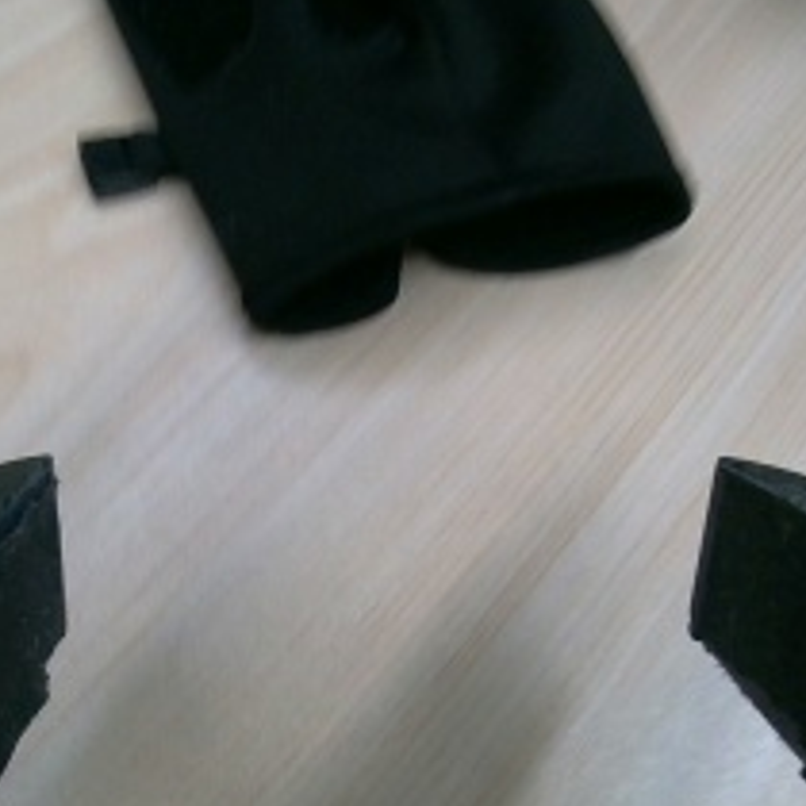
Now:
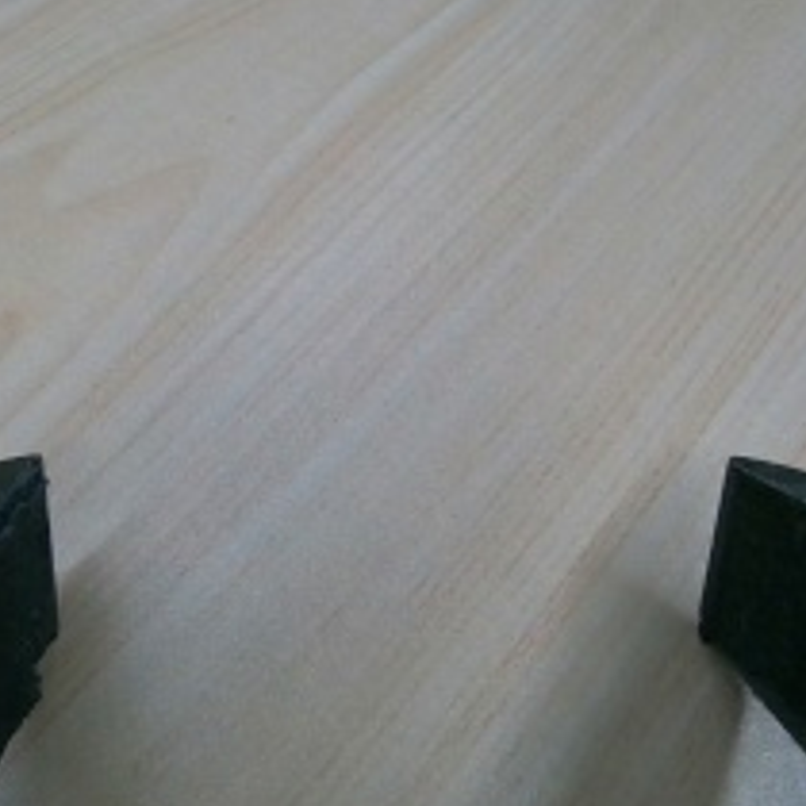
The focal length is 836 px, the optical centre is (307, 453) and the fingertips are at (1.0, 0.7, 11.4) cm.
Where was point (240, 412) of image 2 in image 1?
[223, 454]
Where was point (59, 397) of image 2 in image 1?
[70, 431]
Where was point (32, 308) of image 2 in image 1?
[43, 348]
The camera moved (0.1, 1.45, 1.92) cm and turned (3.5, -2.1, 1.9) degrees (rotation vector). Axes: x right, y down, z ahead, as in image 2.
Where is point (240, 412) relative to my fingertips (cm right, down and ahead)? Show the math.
In image 1: (223, 454)
Lens distortion: small
With the camera's turn undone = (223, 454) rotated by (-3.5, 2.1, -1.9) degrees = (255, 507)
Parallax in y = 507 - 412 = 95 px
Pixels from centre = 507 - 453 = 54 px
Depth = (focal length * move down - pixels from centre * move ahead) / parallax = (836 * 1.45 - 54 * 1.92) / 95 = (1212.2 - 103.68) / 95 = 1108.52 / 95 = 11.7 cm
Right of the camera = (x - centre x) * depth / focal length = (240 - 307) * 11.7 / 836 = -0.9 cm
Down from the camera = (y - centre y) * depth / focal length = (412 - 453) * 11.7 / 836 = -0.6 cm
Offset = (right, down, depth) - fingertips = (-0.9, -0.6, 11.7) - (1.0, 0.7, 11.4) = (-1.9, -1.3, 0.3) cm
If I closed now, would that point be between the fingertips? maybe
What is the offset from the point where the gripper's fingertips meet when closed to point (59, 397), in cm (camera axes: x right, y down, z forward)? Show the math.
In image 1: (70, 431)
Lens distortion: small
With the camera's turn undone = (70, 431) rotated by (-3.5, 2.1, -1.9) degrees = (103, 489)
Parallax in y = 489 - 397 = 92 px
Pixels from centre = 489 - 453 = 36 px
Depth = (focal length * move down - pixels from centre * move ahead) / parallax = (836 * 1.45 - 36 * 1.92) / 92 = (1212.2 - 69.12) / 92 = 1143.08 / 92 = 12.4 cm
Right of the camera = (x - centre x) * depth / focal length = (59 - 307) * 12.4 / 836 = -3.7 cm
Down from the camera = (y - centre y) * depth / focal length = (397 - 453) * 12.4 / 836 = -0.8 cm
Offset = (right, down, depth) - fingertips = (-3.7, -0.8, 12.4) - (1.0, 0.7, 11.4) = (-4.7, -1.5, 1.0) cm
If I closed now, would that point be between the fingertips? maybe
